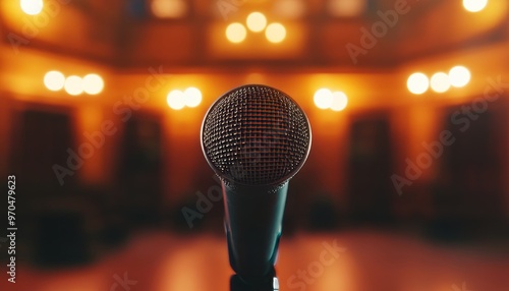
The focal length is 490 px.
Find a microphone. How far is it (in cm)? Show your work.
Position in the image: (256, 170)
Edge pixels: (251, 280), (258, 84)
Span in the image = √((258 − 251)² + (280 − 84)²) = 196 px
Actual span ≈ 4.8 cm
Distance = focal length × actual span ÷ span in the image = 490 × 4.8 ÷ 196 = 12.0 cm
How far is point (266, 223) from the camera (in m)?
0.13
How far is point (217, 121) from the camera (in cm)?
12.2
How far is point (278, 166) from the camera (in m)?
0.12
